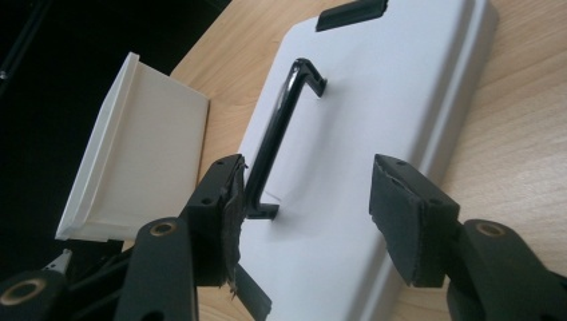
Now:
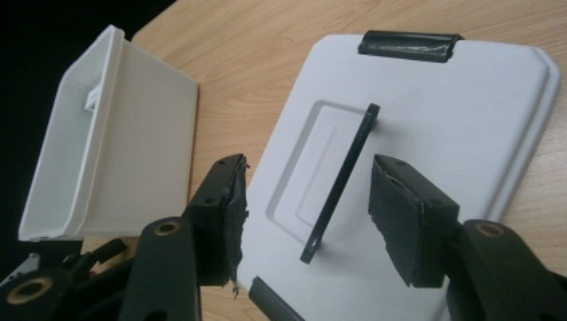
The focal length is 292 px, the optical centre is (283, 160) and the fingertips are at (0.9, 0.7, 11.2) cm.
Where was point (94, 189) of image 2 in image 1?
[102, 183]
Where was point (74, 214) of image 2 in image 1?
[82, 203]
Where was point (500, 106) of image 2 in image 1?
[428, 40]
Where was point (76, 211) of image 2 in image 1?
[84, 201]
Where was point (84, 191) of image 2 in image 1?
[93, 182]
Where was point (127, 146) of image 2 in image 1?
[136, 147]
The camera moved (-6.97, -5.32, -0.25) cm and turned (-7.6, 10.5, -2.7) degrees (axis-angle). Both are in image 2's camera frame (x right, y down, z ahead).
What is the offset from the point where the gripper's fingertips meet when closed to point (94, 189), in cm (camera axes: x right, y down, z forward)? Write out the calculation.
Match in image 1: (102, 183)
Lens distortion: small
Without the rotation = (102, 183) rotated by (7.6, -10.5, 2.7) degrees = (17, 133)
Parallax in x = 17 - 94 = -77 px
Pixels from centre = 17 - 283 = -266 px
Depth = (focal length * move right - pixels from centre * move ahead) / parallax = (292 * (-6.97) - (-266) * (-0.25)) / (-77) = (-2035.24 - 66.5) / (-77) = -2101.74 / (-77) = 27.3 cm
Right of the camera: about -17.8 cm
Down from the camera: about 2.8 cm
Offset = (right, down, depth) - fingertips = (-17.8, 2.8, 27.3) - (0.9, 0.7, 11.2) = (-18.7, 2.1, 16.1) cm
Would closing now pinch that exact spot? no
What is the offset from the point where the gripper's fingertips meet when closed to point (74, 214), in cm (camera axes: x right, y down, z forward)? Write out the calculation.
Match in image 1: (82, 203)
Lens distortion: small
Without the rotation = (82, 203) rotated by (7.6, -10.5, 2.7) degrees = (-8, 155)
Parallax in x = -8 - 74 = -82 px
Pixels from centre = -8 - 283 = -291 px
Depth = (focal length * move right - pixels from centre * move ahead) / parallax = (292 * (-6.97) - (-291) * (-0.25)) / (-82) = (-2035.24 - 72.75) / (-82) = -2107.99 / (-82) = 25.7 cm
Right of the camera: about -18.6 cm
Down from the camera: about 4.9 cm
Offset = (right, down, depth) - fingertips = (-18.6, 4.9, 25.7) - (0.9, 0.7, 11.2) = (-19.5, 4.2, 14.5) cm
Would closing now pinch that exact spot? no
